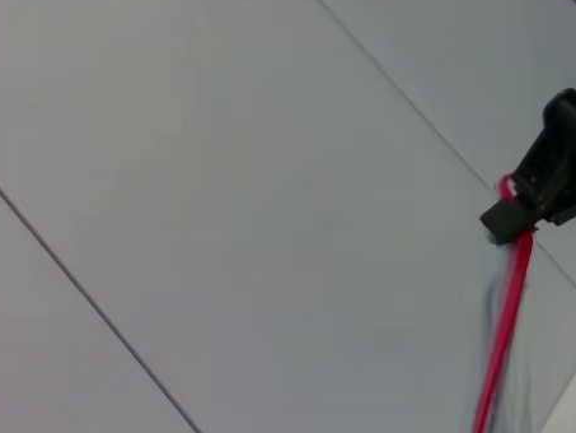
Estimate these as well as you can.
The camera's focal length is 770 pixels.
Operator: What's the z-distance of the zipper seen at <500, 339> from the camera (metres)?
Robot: roughly 0.630 metres
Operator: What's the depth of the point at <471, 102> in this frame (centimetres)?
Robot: roughly 72.6 centimetres
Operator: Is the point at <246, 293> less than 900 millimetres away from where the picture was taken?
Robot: yes
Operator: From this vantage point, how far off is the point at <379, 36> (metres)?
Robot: roughly 0.699 metres
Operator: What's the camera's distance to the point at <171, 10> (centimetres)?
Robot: roughly 58.8 centimetres
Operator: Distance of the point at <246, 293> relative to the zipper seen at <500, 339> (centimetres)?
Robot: roughly 22.8 centimetres
